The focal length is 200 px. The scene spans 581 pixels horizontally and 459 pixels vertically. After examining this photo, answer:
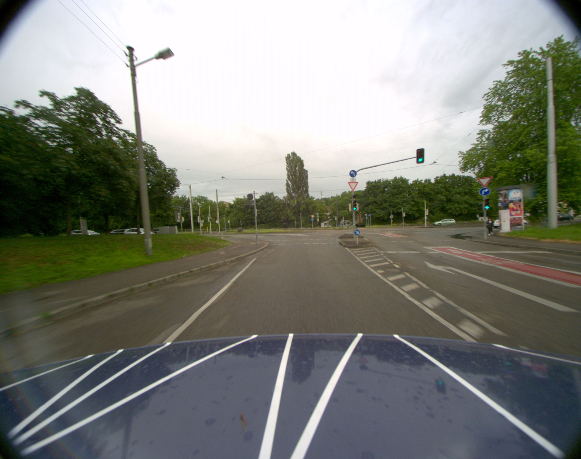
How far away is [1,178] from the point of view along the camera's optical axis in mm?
9585

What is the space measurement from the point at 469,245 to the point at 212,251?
17113 mm

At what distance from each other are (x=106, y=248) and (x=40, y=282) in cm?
400

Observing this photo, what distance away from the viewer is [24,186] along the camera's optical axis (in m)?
10.2

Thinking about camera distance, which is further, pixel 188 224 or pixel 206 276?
pixel 188 224

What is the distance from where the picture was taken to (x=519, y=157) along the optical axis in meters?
18.9

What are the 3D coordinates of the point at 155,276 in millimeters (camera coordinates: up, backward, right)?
(-1538, -7055, -4723)

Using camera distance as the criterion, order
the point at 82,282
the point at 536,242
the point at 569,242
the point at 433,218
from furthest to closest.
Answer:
the point at 433,218
the point at 536,242
the point at 569,242
the point at 82,282

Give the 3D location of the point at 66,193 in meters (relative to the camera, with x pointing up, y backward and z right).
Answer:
(2.01, -10.83, -11.96)

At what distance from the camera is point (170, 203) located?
18832mm

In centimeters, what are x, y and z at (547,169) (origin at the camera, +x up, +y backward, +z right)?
(492, -1621, 2035)

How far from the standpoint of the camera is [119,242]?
35.8 feet

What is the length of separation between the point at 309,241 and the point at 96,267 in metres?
15.0

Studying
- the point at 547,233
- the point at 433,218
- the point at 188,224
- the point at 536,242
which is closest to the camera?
the point at 536,242

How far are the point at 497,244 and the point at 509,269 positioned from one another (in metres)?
8.07

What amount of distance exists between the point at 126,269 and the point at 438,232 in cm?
2987

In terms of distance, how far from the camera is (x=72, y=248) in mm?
8633

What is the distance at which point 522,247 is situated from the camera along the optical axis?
36.5 ft

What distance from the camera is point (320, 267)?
8198 millimetres

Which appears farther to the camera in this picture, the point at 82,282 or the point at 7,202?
the point at 7,202

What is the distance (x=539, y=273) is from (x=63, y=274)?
15126 mm

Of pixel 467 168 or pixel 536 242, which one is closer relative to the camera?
pixel 536 242

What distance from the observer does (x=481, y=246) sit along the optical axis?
1266 cm
